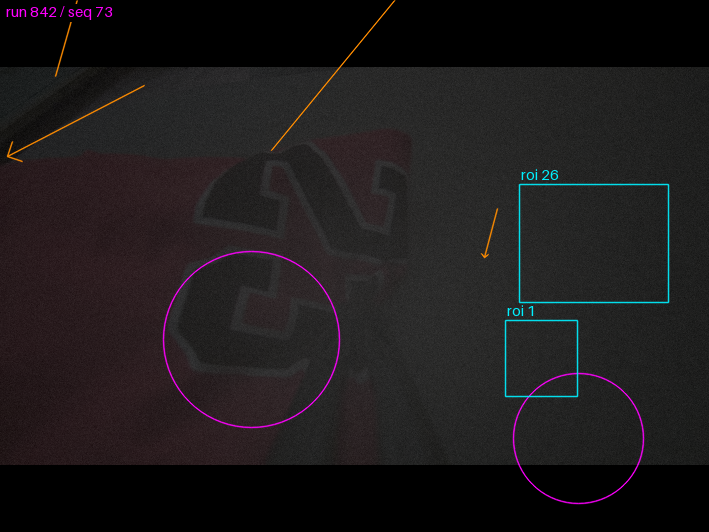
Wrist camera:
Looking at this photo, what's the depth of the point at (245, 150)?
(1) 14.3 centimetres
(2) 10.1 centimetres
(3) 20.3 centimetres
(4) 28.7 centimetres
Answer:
(3) 20.3 centimetres
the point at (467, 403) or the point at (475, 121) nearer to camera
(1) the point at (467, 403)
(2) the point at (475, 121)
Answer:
(1) the point at (467, 403)
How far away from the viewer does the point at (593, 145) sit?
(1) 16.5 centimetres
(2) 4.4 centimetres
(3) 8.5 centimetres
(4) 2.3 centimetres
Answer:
(1) 16.5 centimetres
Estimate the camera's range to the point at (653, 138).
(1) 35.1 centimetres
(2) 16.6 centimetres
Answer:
(2) 16.6 centimetres
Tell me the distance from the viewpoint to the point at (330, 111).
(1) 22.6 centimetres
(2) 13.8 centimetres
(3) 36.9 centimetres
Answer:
(1) 22.6 centimetres
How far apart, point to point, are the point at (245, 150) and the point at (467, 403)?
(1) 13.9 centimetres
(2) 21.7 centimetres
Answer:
(2) 21.7 centimetres
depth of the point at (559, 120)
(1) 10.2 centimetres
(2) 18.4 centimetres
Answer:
(2) 18.4 centimetres
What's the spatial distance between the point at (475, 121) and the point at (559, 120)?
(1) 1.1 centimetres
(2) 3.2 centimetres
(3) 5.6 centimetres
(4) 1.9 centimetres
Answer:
(3) 5.6 centimetres
